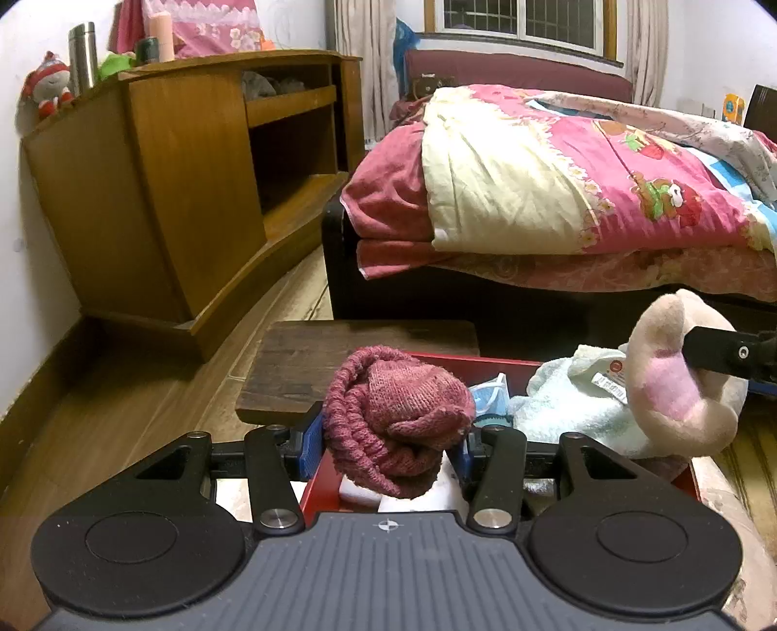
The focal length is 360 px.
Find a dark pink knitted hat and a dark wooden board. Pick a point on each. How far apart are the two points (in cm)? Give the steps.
Dark pink knitted hat: pixel (392, 410), depth ~ 11.4 cm
Dark wooden board: pixel (297, 360), depth ~ 41.4 cm
Difference across the image ~ 10.7 cm
Depth difference = 41.4 - 11.4 = 30.0 cm
Straight-line distance = sqrt(difference across the image**2 + depth difference**2) = sqrt(10.7**2 + 30.0**2) = 31.9 cm
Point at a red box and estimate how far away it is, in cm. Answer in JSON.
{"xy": [322, 493], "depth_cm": 22.8}
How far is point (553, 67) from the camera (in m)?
1.89
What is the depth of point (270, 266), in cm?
92.5
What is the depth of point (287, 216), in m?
1.05
